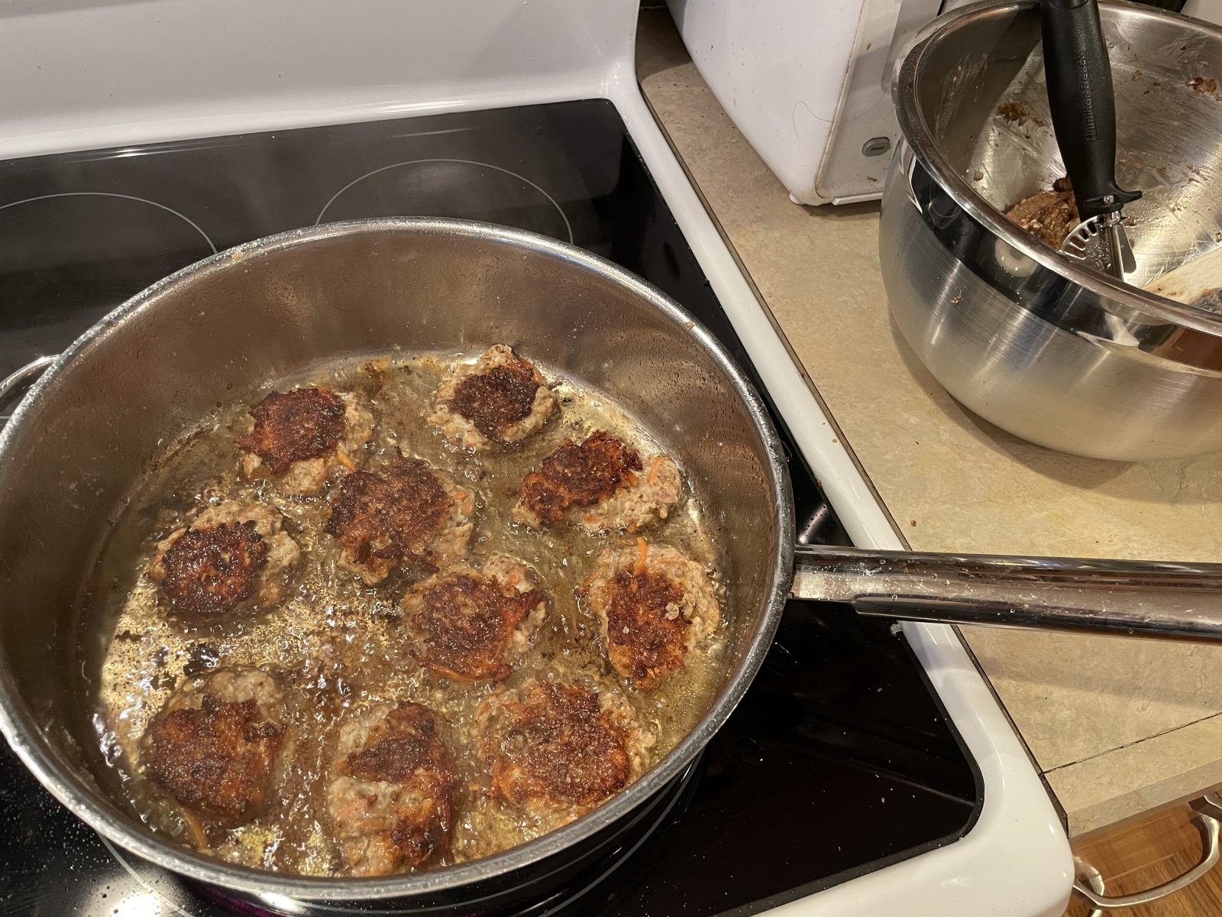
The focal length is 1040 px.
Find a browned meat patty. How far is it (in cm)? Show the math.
Position in the image: (560, 746)
Edges: (476, 739), (645, 753)
Apparent span = sqrt((645 - 476)^2 + (753 - 739)^2) = 170 px
True span: about 6.5 cm
Distance = focal length * true span / apparent span = 1040 * 6.5 / 170 = 39.8 cm
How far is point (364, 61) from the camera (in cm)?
58.0
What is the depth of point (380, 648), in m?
0.44
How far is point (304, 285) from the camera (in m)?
0.49
